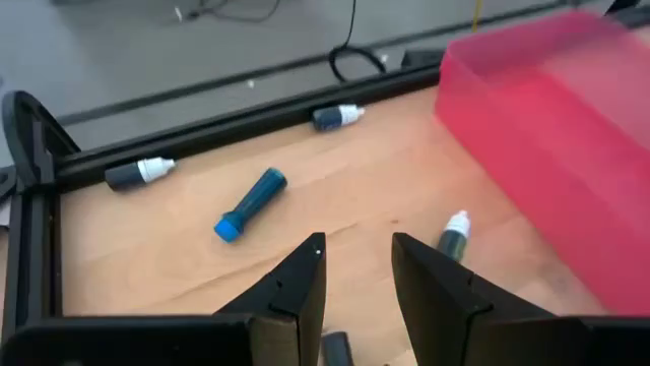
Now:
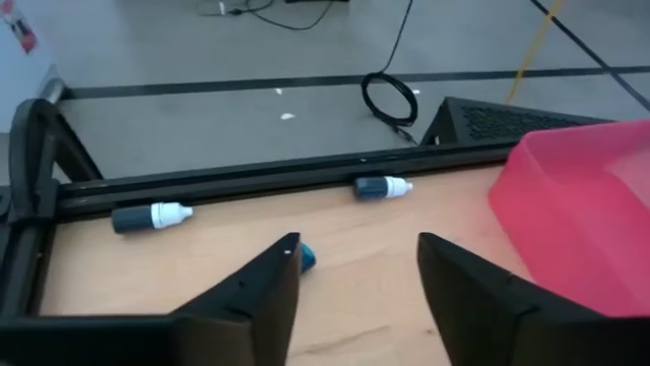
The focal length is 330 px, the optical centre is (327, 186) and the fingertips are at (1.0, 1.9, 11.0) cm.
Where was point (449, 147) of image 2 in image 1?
[393, 74]
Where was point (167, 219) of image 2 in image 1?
[153, 172]
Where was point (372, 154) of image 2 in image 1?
[324, 89]
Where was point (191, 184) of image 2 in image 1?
[169, 139]
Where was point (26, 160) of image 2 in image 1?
[21, 140]
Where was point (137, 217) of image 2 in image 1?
[128, 174]
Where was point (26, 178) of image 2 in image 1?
[25, 154]
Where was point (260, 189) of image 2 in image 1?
[230, 135]
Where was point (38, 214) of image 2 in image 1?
[41, 181]
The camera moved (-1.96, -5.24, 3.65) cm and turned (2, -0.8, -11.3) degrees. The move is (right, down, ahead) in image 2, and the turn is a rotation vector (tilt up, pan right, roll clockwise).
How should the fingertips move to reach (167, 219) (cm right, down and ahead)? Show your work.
Same point in image 1: (153, 172)
Lens distortion: small
Corrected for the turn = (153, 172) rotated by (-2, 0.8, 11.3) degrees = (164, 150)
Shift in y = 150 − 219 = -69 px
Pixels from centre = 150 − 186 = -36 px
Depth = (focal length × move down − pixels from centre × move ahead) ÷ shift = (330 × (-5.24) − (-36) × 3.65) ÷ (-69) = (-1729.2 − (-131.4)) ÷ (-69) = -1597.8 ÷ (-69) = 23.2 cm
Right of the camera ≈ -11.4 cm
Down from the camera ≈ 2.4 cm
From the fingertips = (right, down, depth) − fingertips = (-11.4, 2.4, 23.2) − (1.0, 1.9, 11.0) = (-12.4, 0.5, 12.2) cm
Between the fingers? no
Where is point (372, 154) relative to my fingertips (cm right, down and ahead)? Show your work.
Same point in image 1: (324, 89)
Lens distortion: small
Corrected for the turn = (324, 89) rotated by (-2, 0.8, 11.3) degrees = (346, 103)
Shift in y = 103 − 154 = -51 px
Pixels from centre = 103 − 186 = -83 px
Depth = (focal length × move down − pixels from centre × move ahead) ÷ shift = (330 × (-5.24) − (-83) × 3.65) ÷ (-51) = (-1729.2 − (-302.95)) ÷ (-51) = -1426.25 ÷ (-51) = 28.0 cm
Right of the camera = (x − centre x) × depth ÷ focal length = (372 − 327) × 28.0 ÷ 330 = 3.8 cm
Down from the camera = (y − centre y) × depth ÷ focal length = (154 − 186) × 28.0 ÷ 330 = -2.7 cm
From the fingertips = (right, down, depth) − fingertips = (3.8, -2.7, 28.0) − (1.0, 1.9, 11.0) = (2.8, -4.6, 17.0) cm
Between the fingers? no
